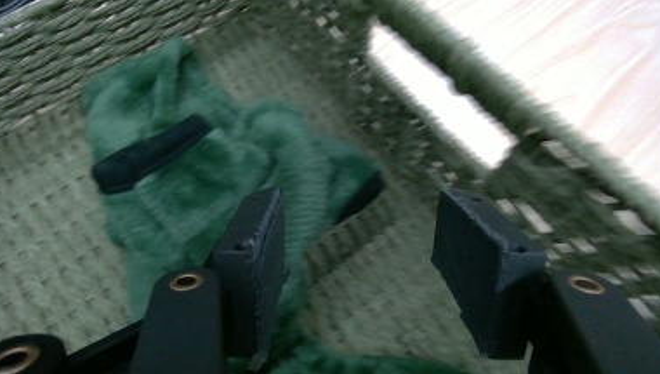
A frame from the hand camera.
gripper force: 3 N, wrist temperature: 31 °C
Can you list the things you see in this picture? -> I can see fuzzy fabric with dark trim, a woven container, a black two-fingered gripper and a pale wood-grain surface.
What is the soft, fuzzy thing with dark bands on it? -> A green fleecy cloth item
Depth-wise, how much farther is the dark strip near 151,152 than the basket wall near 516,133, in cm? -> 3.4cm
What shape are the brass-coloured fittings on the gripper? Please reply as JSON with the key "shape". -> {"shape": "round"}
I need the depth offset of the spot near 221,176 relative to point 514,148, please. Give it in cm. -> 3.4cm
I'd like to know the distance between point 514,148 and the spot near 221,176. Give it in cm. -> 11.7cm
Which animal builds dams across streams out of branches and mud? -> Beavers build dams across streams out of branches and mud.
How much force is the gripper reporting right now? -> The gripper is reporting a force of 3 N.
